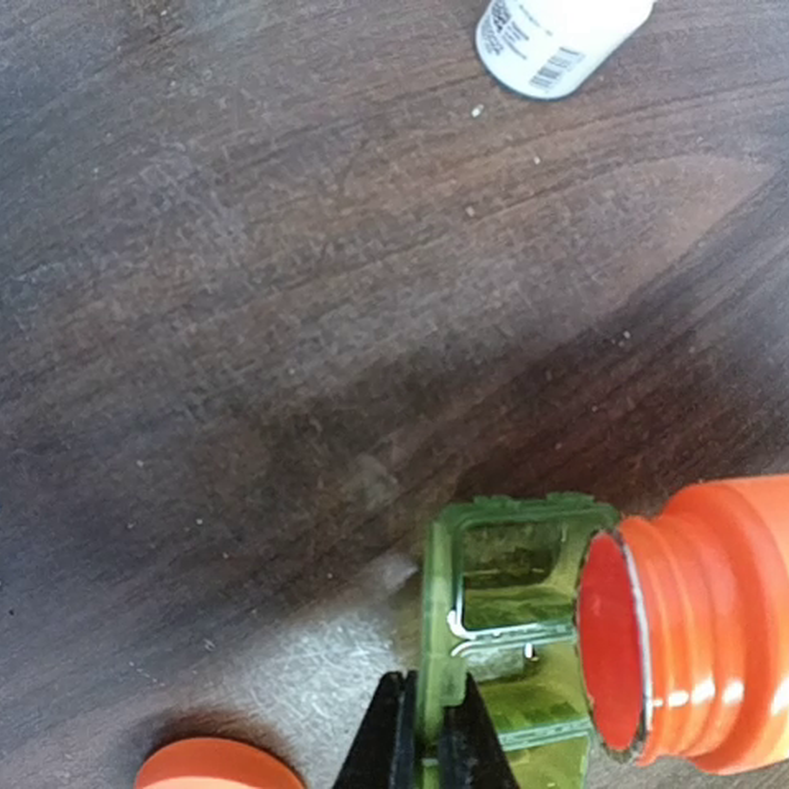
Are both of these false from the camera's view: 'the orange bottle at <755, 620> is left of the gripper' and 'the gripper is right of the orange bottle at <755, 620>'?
yes

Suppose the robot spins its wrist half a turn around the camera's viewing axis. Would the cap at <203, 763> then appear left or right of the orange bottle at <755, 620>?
right

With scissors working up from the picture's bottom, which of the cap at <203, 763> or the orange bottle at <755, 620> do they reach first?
the cap

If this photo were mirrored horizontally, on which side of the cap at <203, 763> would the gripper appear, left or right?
left

